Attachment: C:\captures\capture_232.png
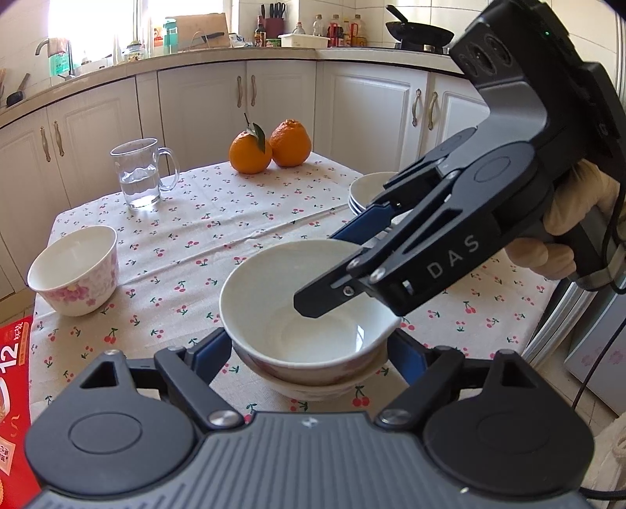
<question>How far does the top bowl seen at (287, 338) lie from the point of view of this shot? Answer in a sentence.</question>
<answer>I'd estimate 180 mm.</answer>
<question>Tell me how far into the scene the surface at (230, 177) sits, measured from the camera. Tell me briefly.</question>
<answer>496 mm.</answer>
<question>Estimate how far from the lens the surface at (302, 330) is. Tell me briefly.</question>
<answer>Around 184 mm.</answer>
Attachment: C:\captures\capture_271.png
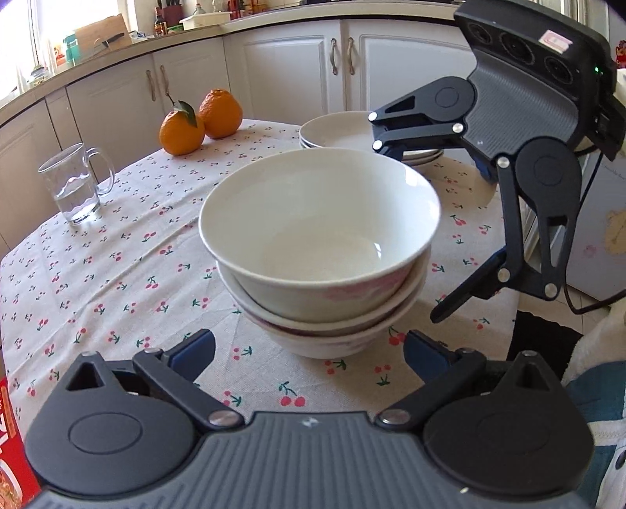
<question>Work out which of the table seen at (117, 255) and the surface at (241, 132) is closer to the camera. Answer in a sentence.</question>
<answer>The closer one is the table seen at (117, 255).</answer>
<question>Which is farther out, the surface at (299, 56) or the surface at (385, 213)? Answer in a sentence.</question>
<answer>The surface at (299, 56), it's more distant.</answer>
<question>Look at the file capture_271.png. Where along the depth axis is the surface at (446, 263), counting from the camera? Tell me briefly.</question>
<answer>Maybe 219 mm.</answer>
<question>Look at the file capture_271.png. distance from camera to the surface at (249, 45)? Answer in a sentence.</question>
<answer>I'd say 990 mm.</answer>
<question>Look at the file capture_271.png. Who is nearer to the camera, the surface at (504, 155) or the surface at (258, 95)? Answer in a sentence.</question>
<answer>Pretty sure it's the surface at (504, 155).</answer>
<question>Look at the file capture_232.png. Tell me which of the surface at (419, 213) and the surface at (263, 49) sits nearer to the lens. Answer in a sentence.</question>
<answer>The surface at (419, 213) is nearer.</answer>
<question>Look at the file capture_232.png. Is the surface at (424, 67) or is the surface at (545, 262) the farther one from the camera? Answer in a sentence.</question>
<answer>It's the surface at (424, 67).</answer>
